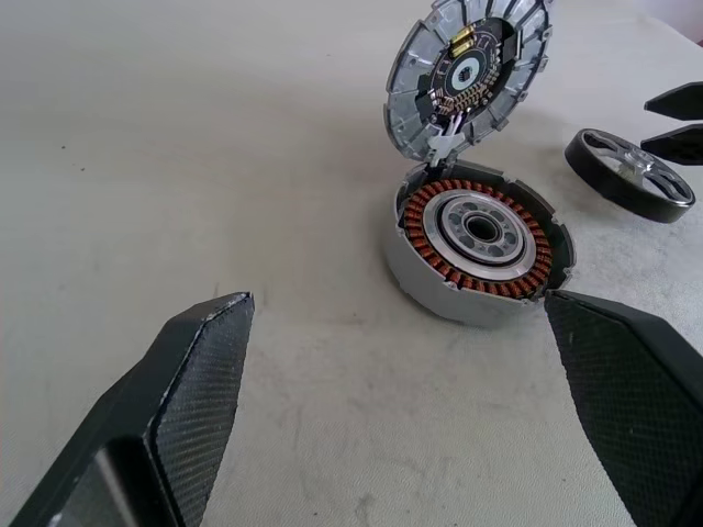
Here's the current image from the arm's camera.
I need to know: is point [524, 438] over 7.5cm from the camera? Yes or no?
=> Yes
How far does the camera sit from point [177, 422]? Report lengths in centimetres.
=> 6
Can you tell me whether point [149, 374] or point [428, 230] is closer to the camera?
=> point [149, 374]
Could you check which is nearer to the camera, point [231, 412] or point [160, 400]?
=> point [160, 400]
How far away from the viewer does point [334, 380] sit? Report lengths in centimetres.
=> 17
